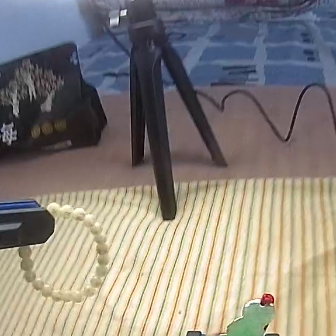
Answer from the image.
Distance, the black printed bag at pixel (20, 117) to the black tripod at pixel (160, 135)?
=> Roughly 9.5 inches.
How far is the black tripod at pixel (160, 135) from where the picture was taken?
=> Looks like 12.6 inches.
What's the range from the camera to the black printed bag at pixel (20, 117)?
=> Maybe 18.0 inches.
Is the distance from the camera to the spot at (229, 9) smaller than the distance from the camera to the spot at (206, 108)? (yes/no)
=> No
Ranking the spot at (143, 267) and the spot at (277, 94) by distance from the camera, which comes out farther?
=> The spot at (277, 94).
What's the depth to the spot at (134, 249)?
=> Approximately 12.0 inches.
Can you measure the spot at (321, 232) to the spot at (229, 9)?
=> Somewhere around 37.3 inches.
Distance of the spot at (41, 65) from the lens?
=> I'd estimate 17.3 inches.
